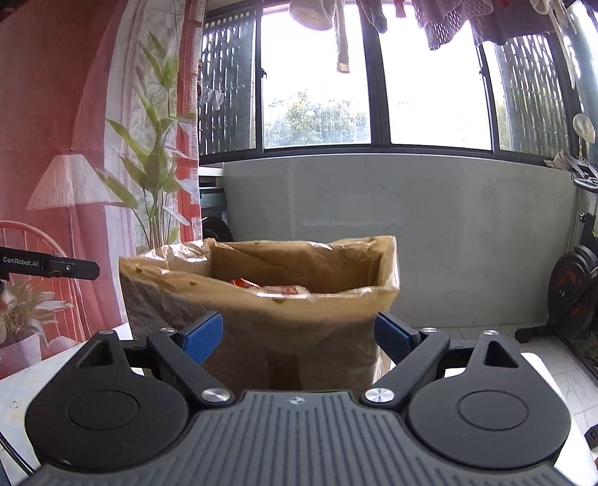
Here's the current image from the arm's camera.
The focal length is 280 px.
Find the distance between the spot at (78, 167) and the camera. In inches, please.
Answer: About 18.9 inches.
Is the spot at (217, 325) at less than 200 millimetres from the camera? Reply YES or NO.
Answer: YES.
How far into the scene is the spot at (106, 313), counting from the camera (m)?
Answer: About 0.583 metres.
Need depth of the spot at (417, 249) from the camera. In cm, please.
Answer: About 141.5 centimetres.
